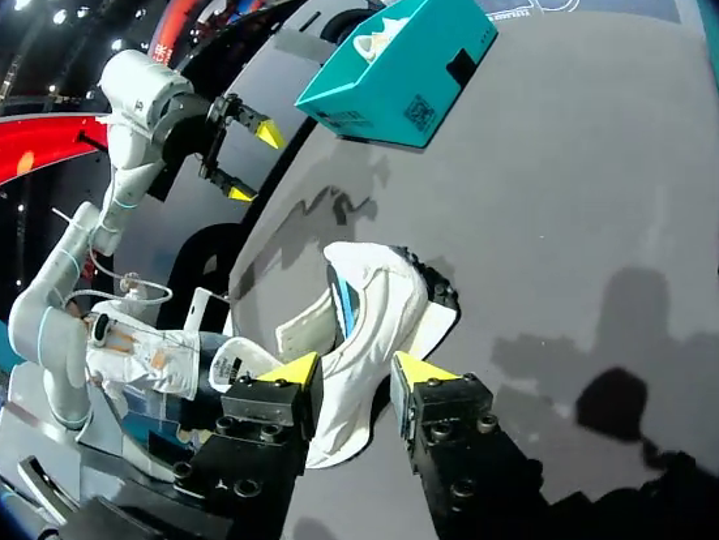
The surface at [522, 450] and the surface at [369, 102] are 40.9 cm apart.
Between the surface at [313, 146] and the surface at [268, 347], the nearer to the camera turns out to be the surface at [268, 347].
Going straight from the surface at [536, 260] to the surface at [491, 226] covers 6.3 cm.
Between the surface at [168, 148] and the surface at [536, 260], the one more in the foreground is the surface at [536, 260].
